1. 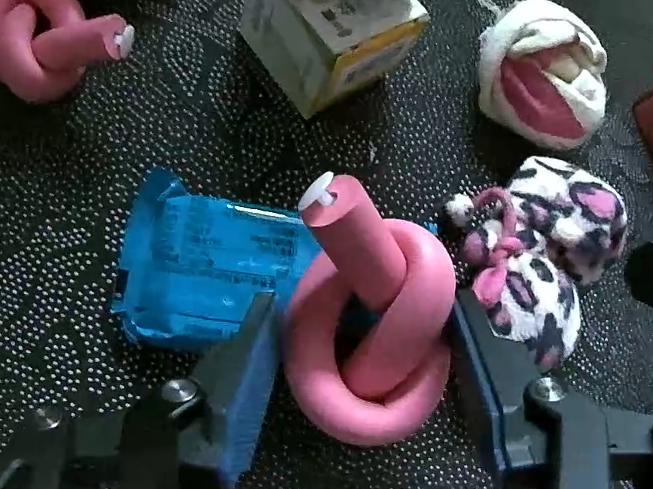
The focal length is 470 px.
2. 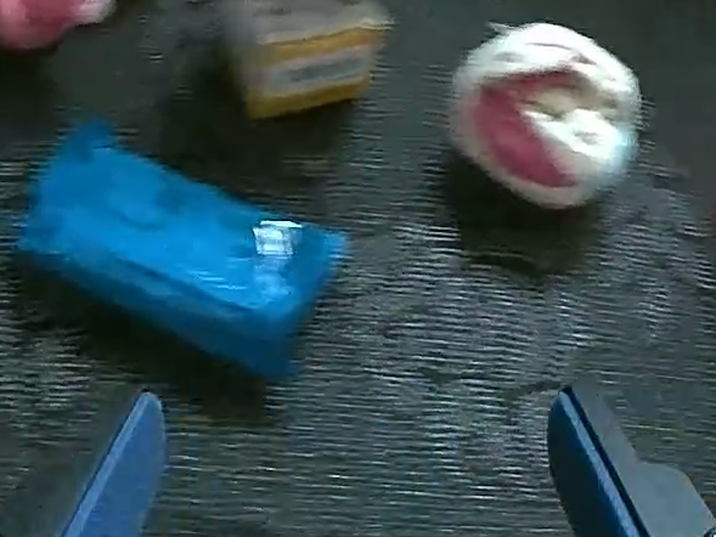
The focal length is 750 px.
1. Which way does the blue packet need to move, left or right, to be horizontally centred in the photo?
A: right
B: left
A: right
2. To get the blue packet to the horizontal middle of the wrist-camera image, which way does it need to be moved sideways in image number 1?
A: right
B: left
A: right
